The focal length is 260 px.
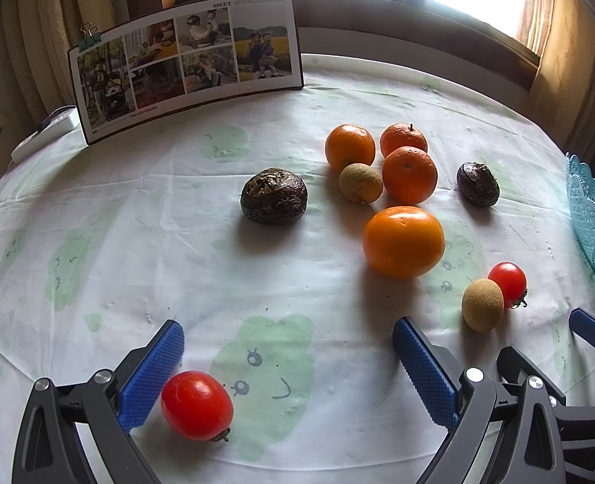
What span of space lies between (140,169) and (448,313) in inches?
9.95

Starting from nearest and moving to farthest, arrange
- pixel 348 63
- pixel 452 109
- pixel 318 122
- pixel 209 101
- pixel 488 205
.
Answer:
pixel 488 205
pixel 318 122
pixel 209 101
pixel 452 109
pixel 348 63

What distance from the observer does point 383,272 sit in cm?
12.0

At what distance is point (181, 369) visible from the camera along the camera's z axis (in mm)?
99

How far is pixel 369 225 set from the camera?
12.0cm

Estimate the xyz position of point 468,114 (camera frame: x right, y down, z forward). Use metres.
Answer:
(0.262, -0.194, 0.289)

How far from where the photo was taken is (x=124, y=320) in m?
0.110

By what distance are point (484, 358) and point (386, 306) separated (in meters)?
0.068

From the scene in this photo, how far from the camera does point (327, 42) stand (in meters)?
0.521

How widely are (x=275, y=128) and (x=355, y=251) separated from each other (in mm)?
146

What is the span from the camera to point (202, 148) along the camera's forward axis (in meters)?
0.202

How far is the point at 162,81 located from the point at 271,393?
1.067ft

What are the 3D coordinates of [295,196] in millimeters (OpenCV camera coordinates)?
(-1, -25, 140)

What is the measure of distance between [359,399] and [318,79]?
36.9 centimetres

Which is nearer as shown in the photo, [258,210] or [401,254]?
[401,254]

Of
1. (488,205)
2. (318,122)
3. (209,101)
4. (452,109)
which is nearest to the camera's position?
(488,205)

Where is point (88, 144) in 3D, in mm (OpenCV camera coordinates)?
(-266, -128, 229)

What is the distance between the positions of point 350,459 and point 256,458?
3.9 centimetres

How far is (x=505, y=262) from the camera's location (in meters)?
0.117

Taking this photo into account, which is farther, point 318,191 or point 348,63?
point 348,63

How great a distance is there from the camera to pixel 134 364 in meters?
0.068

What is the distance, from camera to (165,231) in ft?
0.480

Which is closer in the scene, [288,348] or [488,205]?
[288,348]
